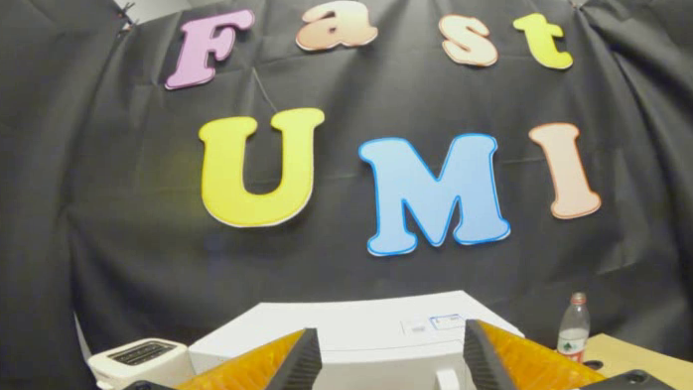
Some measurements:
Taking depth into account, what's the distance between point (211,385) and the microwave oven at (383,387)? Tell me briefly.
It comes to 29.7 cm.

Say the depth of the microwave oven at (383,387). Tell me briefly.
Approximately 30.8 cm.

Please tell me the depth of point (416,58) as seen from the camera. Tell me briefly.
Maybe 85.8 cm.

